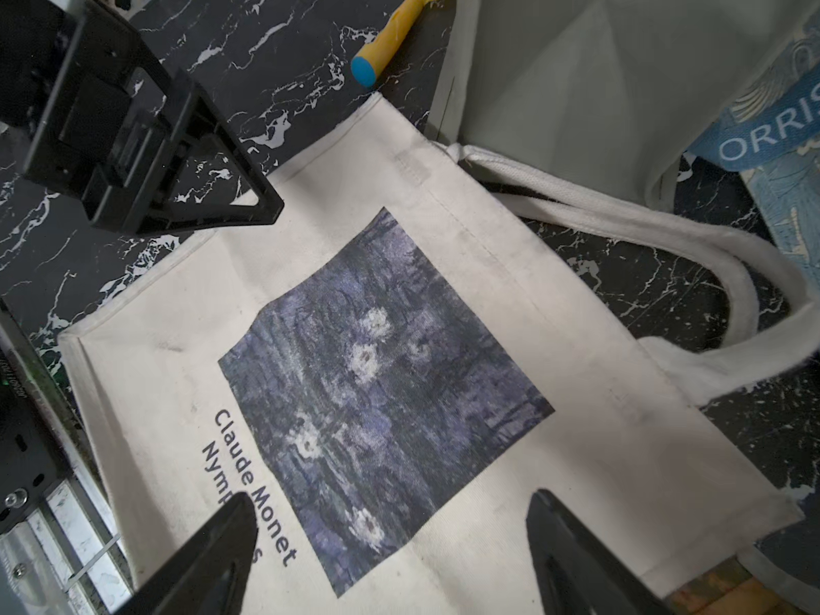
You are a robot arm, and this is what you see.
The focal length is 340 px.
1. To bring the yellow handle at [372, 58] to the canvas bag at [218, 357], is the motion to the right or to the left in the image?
left
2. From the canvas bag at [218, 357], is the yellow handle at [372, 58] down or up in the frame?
up
